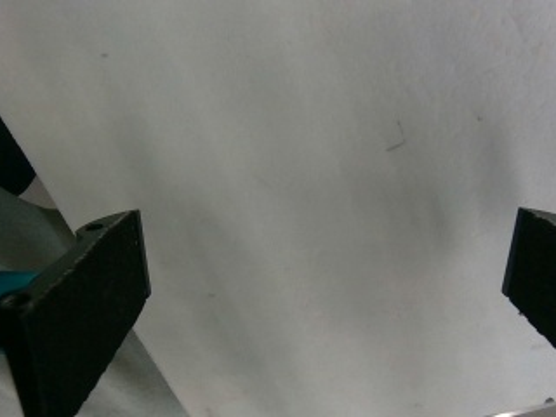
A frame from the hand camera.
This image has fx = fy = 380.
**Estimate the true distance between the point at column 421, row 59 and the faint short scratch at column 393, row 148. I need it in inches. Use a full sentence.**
In the real scene, the point at column 421, row 59 and the faint short scratch at column 393, row 148 are separated by 0.9 inches, point to point.

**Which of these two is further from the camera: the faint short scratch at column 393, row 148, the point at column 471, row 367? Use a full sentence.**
Given the faint short scratch at column 393, row 148 and the point at column 471, row 367, the farther one from the lens is the point at column 471, row 367.

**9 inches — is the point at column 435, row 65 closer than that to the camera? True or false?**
True

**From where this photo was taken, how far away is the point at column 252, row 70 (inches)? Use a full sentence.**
In this image, the depth of the point at column 252, row 70 is roughly 3.9 inches.

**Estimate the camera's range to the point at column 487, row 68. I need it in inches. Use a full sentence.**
Measured from the camera, the point at column 487, row 68 is 3.8 inches away.

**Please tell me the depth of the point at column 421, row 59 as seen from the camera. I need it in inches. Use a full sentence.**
Looking through the camera, the point at column 421, row 59 is about 3.8 inches away.

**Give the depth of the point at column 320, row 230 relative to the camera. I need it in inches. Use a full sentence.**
The point at column 320, row 230 sits 4.4 inches from the camera.

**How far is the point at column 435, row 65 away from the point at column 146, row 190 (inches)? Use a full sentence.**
The point at column 146, row 190 lies at a distance from the point at column 435, row 65 of about 3.4 inches.

